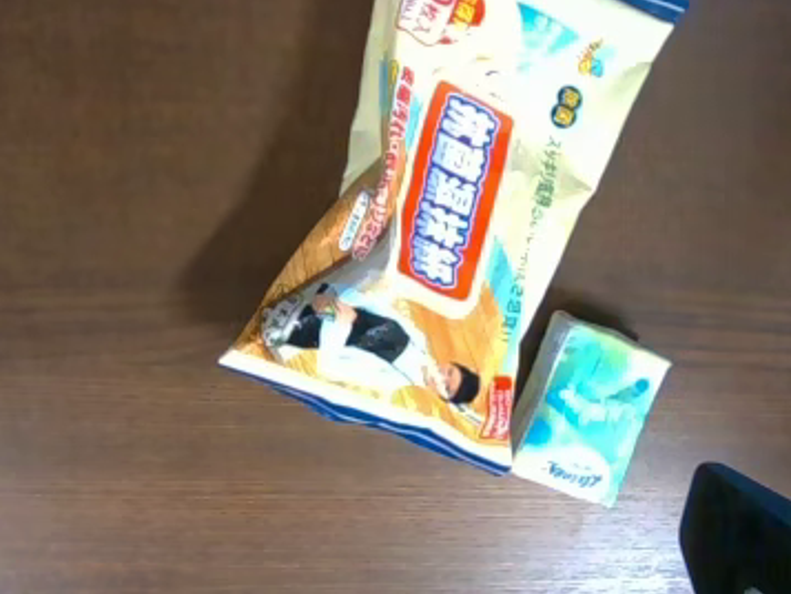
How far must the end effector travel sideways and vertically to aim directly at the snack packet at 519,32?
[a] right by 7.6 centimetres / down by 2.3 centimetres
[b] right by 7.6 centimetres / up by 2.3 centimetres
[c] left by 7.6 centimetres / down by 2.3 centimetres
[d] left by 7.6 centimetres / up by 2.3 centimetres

[b] right by 7.6 centimetres / up by 2.3 centimetres

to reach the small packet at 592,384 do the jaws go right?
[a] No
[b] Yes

[b] Yes

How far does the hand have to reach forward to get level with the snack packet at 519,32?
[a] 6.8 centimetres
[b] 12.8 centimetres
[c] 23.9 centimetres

[c] 23.9 centimetres

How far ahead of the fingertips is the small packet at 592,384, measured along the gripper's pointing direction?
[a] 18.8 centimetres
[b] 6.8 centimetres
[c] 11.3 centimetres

[a] 18.8 centimetres

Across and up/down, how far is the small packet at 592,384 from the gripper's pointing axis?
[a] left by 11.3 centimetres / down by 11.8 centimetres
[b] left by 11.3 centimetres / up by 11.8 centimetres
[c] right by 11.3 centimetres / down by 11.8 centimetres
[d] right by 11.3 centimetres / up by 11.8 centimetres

[c] right by 11.3 centimetres / down by 11.8 centimetres

